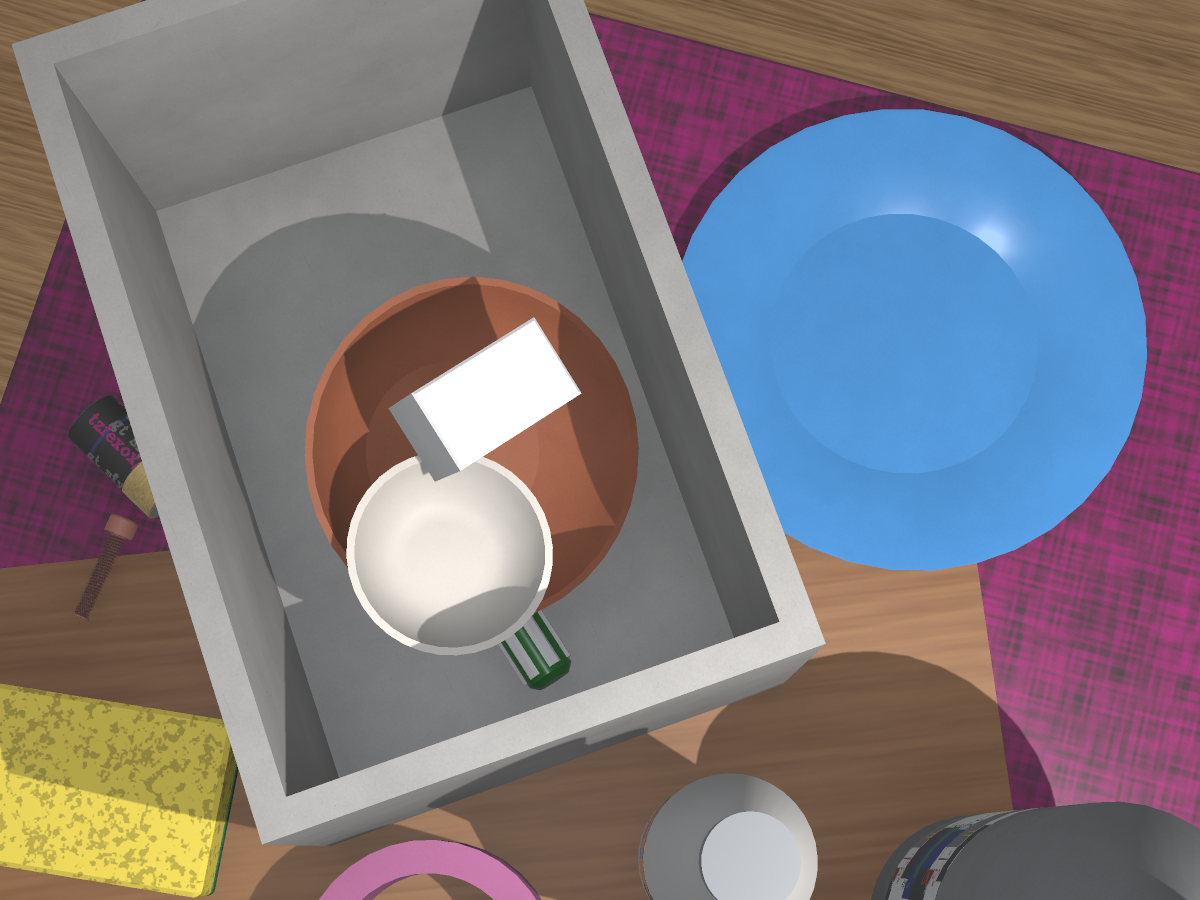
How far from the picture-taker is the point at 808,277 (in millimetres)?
867

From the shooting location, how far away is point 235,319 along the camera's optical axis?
86.5 cm

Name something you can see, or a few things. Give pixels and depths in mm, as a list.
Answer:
- bowl [449,556]: 784 mm
- bottle [729,845]: 596 mm

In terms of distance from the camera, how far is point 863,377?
0.858 m

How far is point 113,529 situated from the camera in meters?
0.837

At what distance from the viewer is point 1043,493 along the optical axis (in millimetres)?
838

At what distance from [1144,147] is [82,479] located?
40.36 inches

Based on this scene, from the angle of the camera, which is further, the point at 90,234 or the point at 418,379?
the point at 418,379

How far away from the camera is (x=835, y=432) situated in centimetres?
85.3

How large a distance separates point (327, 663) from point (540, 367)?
0.593 ft

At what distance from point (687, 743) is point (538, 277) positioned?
0.212 meters

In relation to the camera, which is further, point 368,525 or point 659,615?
point 659,615

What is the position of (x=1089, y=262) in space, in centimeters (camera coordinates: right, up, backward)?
(21.3, 8.1, -85.8)

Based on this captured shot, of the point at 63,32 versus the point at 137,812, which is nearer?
the point at 63,32

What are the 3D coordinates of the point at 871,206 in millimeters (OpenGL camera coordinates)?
(120, 107, -872)

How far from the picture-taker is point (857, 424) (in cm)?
85.4

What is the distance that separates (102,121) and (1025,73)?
1011 millimetres

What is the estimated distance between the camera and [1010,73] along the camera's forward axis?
5.268 ft
